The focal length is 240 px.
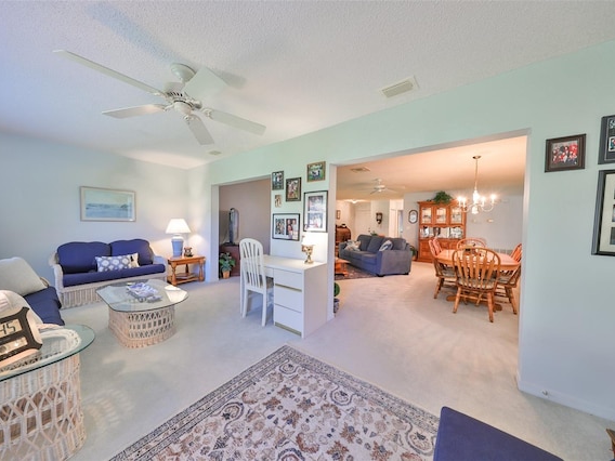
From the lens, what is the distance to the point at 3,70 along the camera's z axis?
190 cm

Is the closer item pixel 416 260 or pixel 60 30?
pixel 60 30

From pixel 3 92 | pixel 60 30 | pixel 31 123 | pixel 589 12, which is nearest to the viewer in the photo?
pixel 589 12

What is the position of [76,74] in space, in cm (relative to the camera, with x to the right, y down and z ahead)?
(-179, -122, 193)

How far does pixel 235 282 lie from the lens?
4.80m

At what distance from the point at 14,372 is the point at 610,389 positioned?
129 inches

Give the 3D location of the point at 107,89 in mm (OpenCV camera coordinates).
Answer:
(-1717, -1225, 2131)

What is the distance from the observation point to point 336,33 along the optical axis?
1.41 metres

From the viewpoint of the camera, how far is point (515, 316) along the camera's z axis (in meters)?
2.97

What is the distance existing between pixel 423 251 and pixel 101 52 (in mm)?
7838

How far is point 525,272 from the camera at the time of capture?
1.68 meters

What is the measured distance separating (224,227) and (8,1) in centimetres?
451

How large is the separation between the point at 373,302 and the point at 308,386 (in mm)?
2095

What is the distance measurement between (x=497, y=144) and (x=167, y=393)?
4233 mm

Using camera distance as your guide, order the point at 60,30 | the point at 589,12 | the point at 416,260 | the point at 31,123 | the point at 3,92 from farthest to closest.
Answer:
the point at 416,260
the point at 31,123
the point at 3,92
the point at 60,30
the point at 589,12

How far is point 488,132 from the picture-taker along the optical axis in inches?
70.2

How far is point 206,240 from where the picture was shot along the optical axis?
4883 mm

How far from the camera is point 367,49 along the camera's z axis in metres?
1.53

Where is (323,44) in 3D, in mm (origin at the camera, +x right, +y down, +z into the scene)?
(109, -1193, 1509)

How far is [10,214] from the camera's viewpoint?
347 cm

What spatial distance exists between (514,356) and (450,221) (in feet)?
17.9

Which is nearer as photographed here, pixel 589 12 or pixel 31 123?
pixel 589 12

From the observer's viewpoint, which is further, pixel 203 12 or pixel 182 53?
pixel 182 53
